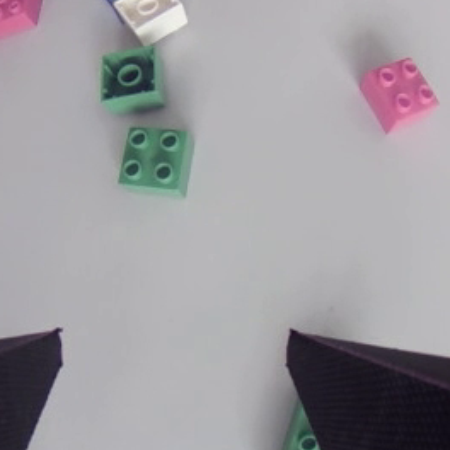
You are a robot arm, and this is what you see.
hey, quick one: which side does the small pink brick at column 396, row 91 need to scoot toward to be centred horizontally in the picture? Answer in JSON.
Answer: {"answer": "left"}
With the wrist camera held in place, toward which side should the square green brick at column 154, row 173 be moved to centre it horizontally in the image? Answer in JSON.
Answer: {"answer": "right"}
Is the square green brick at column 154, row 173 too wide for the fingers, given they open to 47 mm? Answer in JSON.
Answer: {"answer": false}
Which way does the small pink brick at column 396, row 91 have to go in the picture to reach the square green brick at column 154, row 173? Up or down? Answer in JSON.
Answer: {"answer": "down"}
